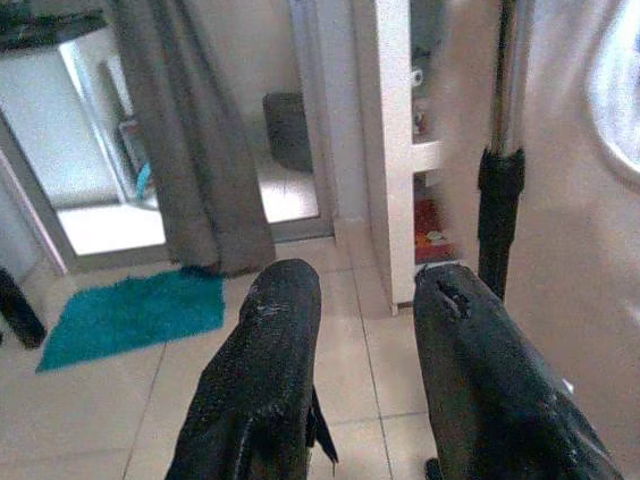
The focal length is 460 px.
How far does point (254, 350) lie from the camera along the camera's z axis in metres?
0.067

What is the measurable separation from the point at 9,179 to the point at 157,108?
1.768ft

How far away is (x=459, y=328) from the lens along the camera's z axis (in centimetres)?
7.2

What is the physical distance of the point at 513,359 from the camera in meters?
0.064

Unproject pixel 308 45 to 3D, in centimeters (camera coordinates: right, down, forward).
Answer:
(-3.0, -48.7, 116.0)

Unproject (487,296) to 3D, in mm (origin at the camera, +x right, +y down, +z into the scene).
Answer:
(29, 10, 78)

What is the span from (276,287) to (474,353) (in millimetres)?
35

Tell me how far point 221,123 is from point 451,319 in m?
1.082

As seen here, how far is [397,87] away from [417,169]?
172 millimetres

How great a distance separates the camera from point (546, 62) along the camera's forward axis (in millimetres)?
285

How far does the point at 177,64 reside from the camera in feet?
3.389

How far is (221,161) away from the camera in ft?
3.679

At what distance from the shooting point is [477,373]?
65 mm

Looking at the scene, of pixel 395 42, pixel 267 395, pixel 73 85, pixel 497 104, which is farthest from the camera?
pixel 73 85

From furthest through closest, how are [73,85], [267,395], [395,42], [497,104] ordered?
[73,85], [395,42], [497,104], [267,395]

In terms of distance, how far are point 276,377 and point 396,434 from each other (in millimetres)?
947

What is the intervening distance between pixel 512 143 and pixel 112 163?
1.236 meters

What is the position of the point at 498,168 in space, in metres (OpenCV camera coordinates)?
(0.128, -0.051, 0.328)

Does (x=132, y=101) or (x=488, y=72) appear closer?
(x=488, y=72)

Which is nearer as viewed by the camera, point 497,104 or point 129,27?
point 497,104

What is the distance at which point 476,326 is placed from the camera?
0.070 m

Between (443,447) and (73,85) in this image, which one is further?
(73,85)

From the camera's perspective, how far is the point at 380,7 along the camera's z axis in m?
0.828
